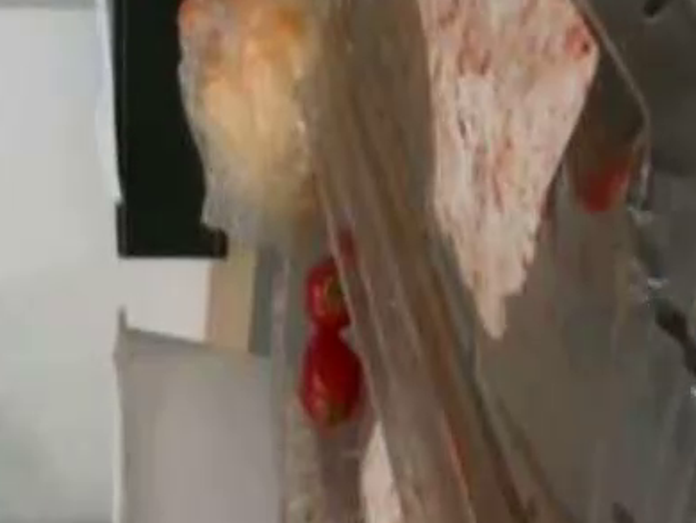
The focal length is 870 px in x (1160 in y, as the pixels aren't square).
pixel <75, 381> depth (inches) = 38.1
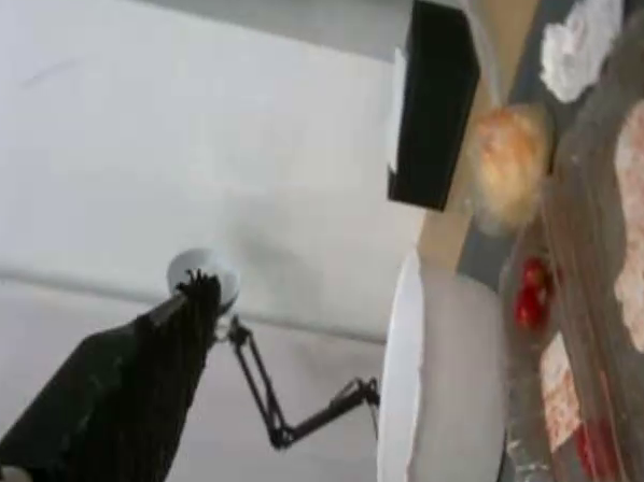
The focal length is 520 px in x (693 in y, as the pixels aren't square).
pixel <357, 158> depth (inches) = 39.0
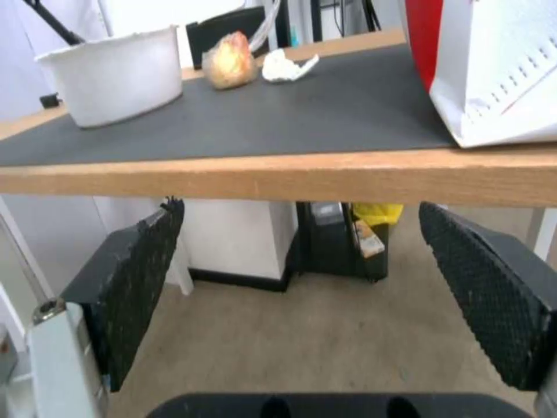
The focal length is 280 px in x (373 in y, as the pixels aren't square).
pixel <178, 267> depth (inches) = 57.0
